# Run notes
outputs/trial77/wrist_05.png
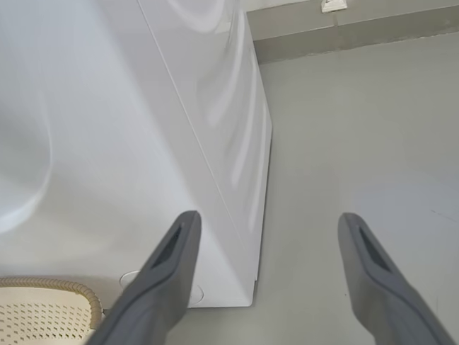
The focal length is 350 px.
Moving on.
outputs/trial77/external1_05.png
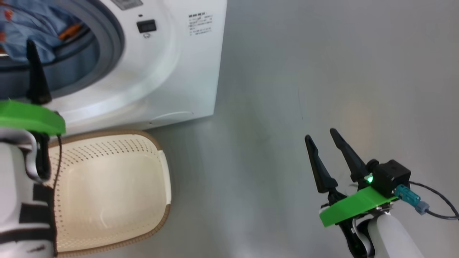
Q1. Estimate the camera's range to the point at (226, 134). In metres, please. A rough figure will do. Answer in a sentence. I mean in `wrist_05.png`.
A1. From the lens, the point at (226, 134) is about 0.42m away.

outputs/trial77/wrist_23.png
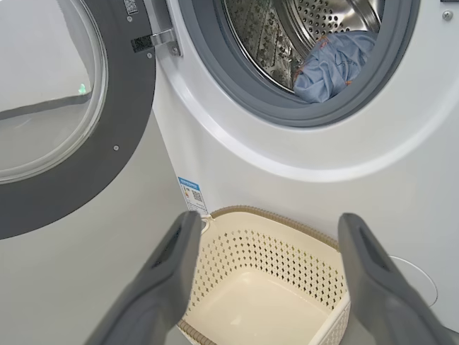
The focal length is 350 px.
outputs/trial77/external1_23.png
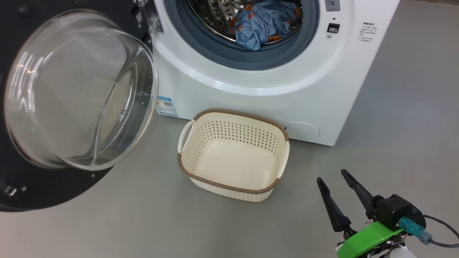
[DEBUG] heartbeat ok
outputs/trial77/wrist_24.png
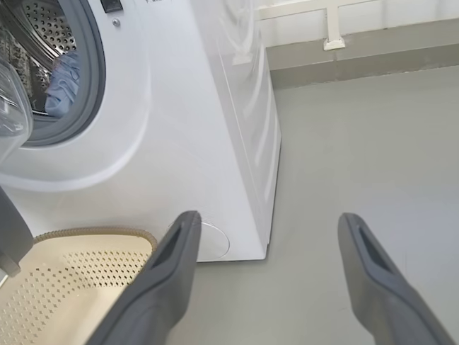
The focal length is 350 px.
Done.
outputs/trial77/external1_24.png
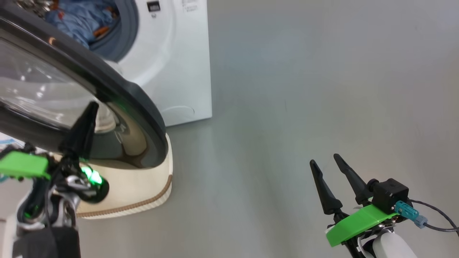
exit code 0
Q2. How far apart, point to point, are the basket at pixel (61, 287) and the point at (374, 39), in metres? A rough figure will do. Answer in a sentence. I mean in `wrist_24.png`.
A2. Measured in 3D, the distance from the basket at pixel (61, 287) to the point at (374, 39) is 1.16m.

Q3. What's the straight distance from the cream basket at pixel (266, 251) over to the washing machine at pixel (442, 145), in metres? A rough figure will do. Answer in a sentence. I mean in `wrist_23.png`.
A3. The straight-line distance between the cream basket at pixel (266, 251) and the washing machine at pixel (442, 145) is 0.36m.

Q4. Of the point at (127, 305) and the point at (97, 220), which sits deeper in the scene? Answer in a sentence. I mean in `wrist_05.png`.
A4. Comparing how far the point at (127, 305) and the point at (97, 220) are from the camera, the farther is the point at (97, 220).

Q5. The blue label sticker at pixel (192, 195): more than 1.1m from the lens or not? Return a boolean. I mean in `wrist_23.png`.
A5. false

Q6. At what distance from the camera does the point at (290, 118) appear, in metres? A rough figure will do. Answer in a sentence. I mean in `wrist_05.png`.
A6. Measured from the camera, the point at (290, 118) is 0.80m away.

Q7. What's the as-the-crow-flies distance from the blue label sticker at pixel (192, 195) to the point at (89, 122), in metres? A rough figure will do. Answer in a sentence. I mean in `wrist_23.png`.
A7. Measured in 3D, the distance from the blue label sticker at pixel (192, 195) to the point at (89, 122) is 0.30m.

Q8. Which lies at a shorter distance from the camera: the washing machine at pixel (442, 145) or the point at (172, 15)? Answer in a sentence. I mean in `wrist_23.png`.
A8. Of the point at (172, 15) and the washing machine at pixel (442, 145), the one nearer the lens is the washing machine at pixel (442, 145).

